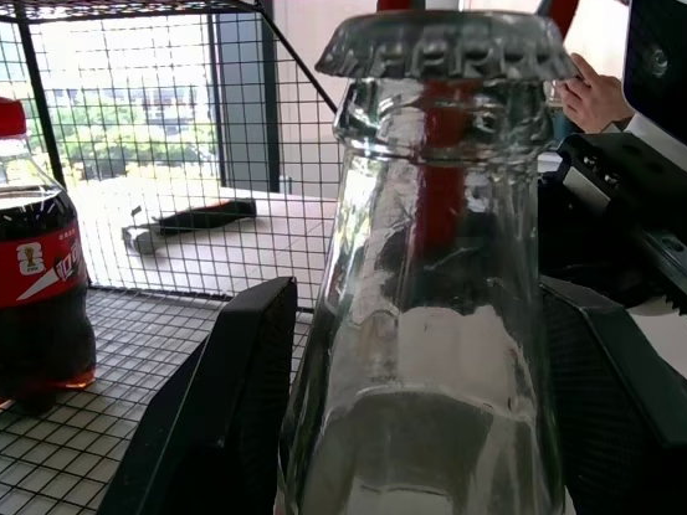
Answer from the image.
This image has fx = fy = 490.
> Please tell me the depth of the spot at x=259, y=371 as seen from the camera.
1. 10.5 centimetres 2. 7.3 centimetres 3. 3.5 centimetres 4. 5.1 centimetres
2
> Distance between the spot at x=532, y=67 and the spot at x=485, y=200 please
2.0 centimetres
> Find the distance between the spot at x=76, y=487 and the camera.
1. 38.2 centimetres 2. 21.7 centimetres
2
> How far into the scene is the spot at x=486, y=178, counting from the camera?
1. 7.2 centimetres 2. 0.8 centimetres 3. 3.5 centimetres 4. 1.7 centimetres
1
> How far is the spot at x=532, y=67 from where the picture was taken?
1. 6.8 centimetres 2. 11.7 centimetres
1
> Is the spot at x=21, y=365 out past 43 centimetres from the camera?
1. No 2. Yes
1
